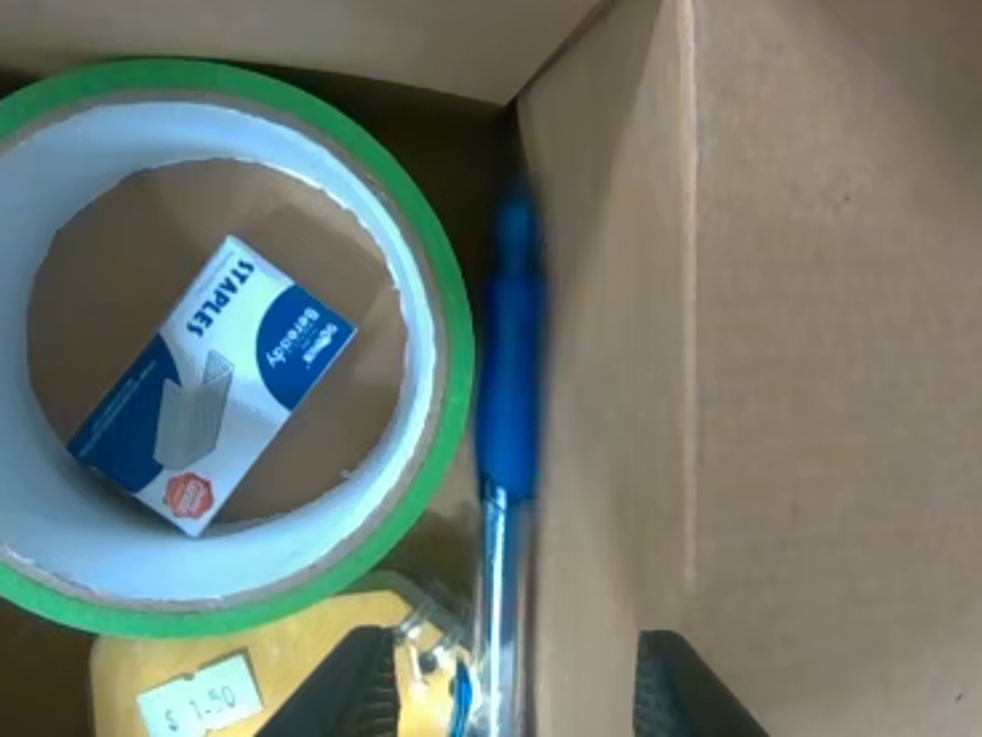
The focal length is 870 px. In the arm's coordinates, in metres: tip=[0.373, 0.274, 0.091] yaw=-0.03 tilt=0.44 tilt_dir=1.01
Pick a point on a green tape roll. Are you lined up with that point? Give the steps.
Green tape roll: pixel (108, 94)
Going straight down, the gripper lands at: (514, 665)
Gap right in the image ≈ -0.051 m
Gap up in the image ≈ 0.070 m
Image right, in the arm's axes = (cos(yaw), sin(yaw)) = (cos(-0.03), sin(-0.03)) = (1.000, -0.030)
Image up, in the arm's axes = (-sin(yaw), cos(yaw)) = (0.030, 1.000)
Move = gap right × image right + gap up × image up = -0.051 × (1.000, -0.030) + 0.070 × (0.030, 1.000) = (-0.049, 0.072) m
Goal = tip + move = (0.373, 0.274) + (-0.049, 0.072) = (0.324, 0.346) m
Distance to move = √((-0.049)² + 0.072²) = 0.087 m
Lined up (within 0.02 m)? 0.087 ≥ 0.02, so no
